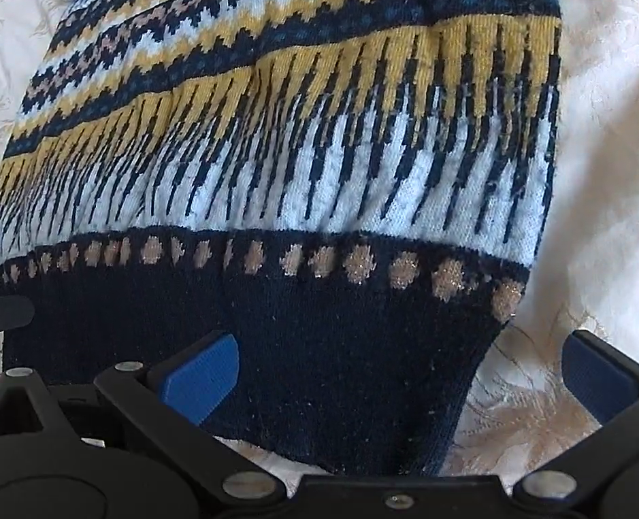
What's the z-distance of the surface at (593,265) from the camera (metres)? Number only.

0.140

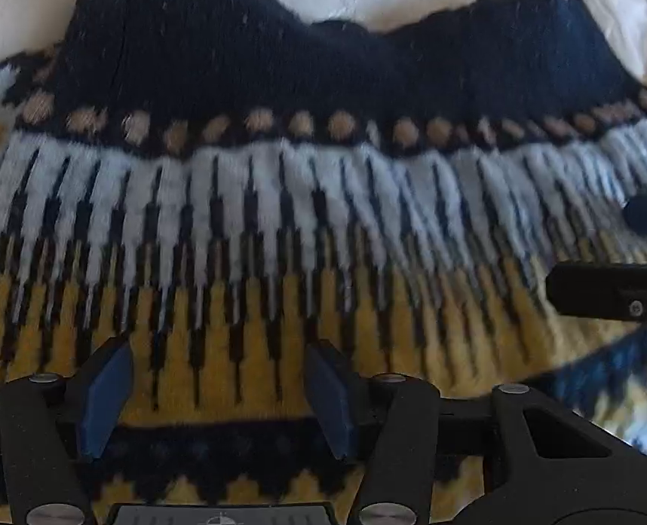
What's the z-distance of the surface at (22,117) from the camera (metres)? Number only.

0.165

